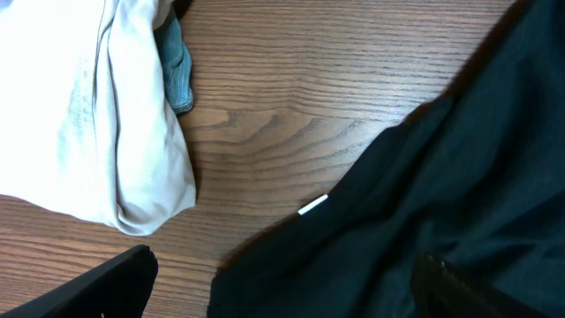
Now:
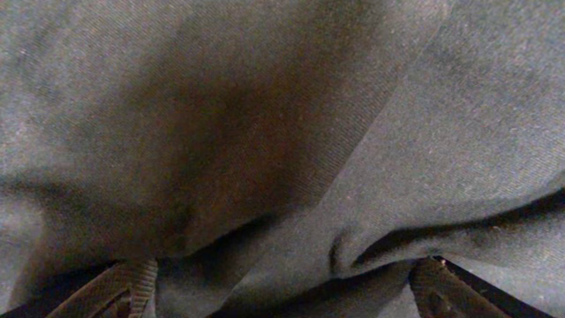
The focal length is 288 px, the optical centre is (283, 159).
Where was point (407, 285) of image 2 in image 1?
out of view
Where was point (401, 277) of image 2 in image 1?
out of view
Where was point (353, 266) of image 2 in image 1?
out of view
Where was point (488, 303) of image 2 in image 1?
on the gripper
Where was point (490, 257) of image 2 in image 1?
out of view
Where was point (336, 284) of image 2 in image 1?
out of view
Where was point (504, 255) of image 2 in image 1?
out of view
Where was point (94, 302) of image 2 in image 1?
on the gripper
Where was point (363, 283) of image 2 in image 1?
out of view
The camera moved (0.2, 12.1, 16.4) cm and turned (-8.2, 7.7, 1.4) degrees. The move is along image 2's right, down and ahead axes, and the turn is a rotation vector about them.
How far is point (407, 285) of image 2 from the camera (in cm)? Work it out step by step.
Match in image 1: out of view, so can't triangulate
Depth ≈ 9.8 cm
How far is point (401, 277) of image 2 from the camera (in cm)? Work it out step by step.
Match in image 1: out of view, so can't triangulate
Depth ≈ 9.7 cm
